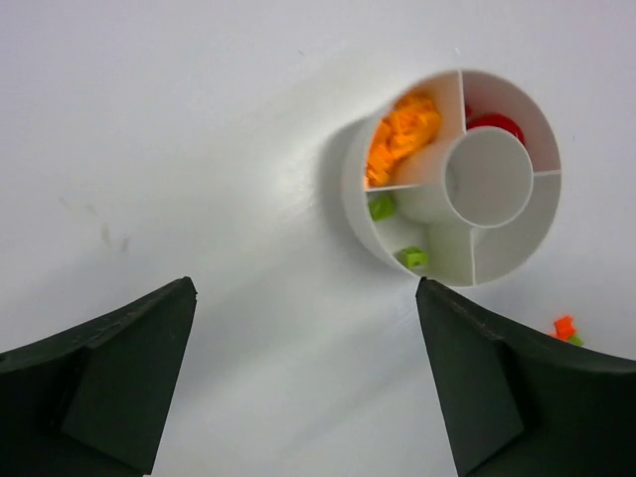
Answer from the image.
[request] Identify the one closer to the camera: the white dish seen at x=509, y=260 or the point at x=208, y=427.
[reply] The white dish seen at x=509, y=260.
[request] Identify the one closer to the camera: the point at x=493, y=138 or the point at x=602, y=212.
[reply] The point at x=493, y=138.
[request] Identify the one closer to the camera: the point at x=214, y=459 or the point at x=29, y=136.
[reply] The point at x=29, y=136.
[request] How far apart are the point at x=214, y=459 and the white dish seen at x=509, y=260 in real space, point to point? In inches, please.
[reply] The distance is about 11.8 inches.
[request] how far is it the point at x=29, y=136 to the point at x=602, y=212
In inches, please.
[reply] They're about 20.5 inches apart.
